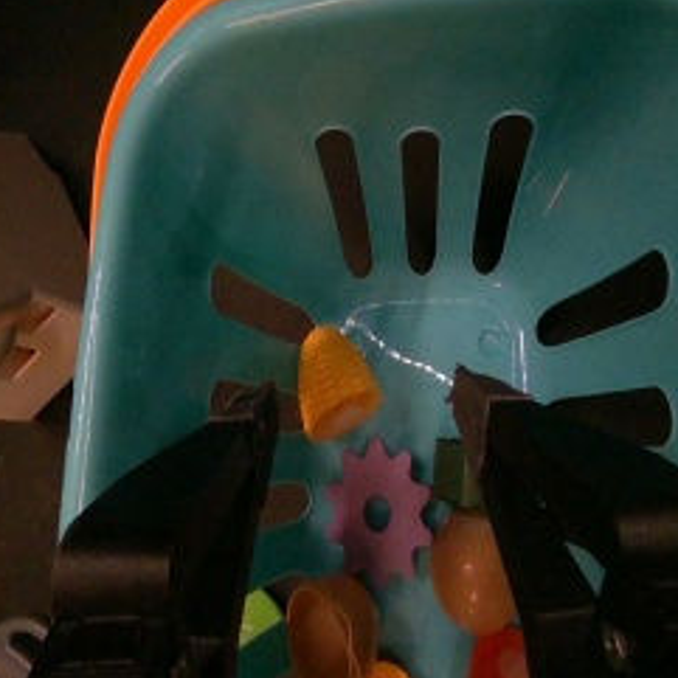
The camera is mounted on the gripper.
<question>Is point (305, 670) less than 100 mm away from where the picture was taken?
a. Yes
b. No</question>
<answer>b</answer>
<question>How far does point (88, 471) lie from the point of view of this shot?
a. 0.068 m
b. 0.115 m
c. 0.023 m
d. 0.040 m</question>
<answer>b</answer>
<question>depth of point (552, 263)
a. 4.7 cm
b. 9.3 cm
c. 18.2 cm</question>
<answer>c</answer>
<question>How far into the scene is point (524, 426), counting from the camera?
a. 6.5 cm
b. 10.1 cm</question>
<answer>b</answer>
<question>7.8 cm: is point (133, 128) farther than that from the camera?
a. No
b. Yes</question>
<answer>b</answer>
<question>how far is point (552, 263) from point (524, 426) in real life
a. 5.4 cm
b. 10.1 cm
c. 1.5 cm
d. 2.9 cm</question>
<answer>b</answer>
